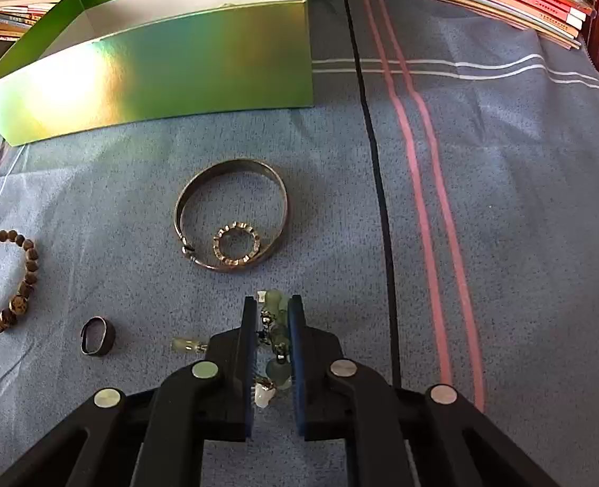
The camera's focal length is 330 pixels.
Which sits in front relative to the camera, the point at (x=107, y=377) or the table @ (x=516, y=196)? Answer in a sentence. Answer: That would be the point at (x=107, y=377).
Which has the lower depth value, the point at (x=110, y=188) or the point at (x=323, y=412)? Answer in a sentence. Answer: The point at (x=323, y=412) is closer to the camera.
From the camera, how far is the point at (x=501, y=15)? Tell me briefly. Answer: 23 centimeters or so.
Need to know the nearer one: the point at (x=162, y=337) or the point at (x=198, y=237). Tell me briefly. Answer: The point at (x=162, y=337).
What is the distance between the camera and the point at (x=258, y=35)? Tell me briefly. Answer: 14 centimeters.
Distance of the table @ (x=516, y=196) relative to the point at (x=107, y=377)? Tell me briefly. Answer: roughly 23 centimeters
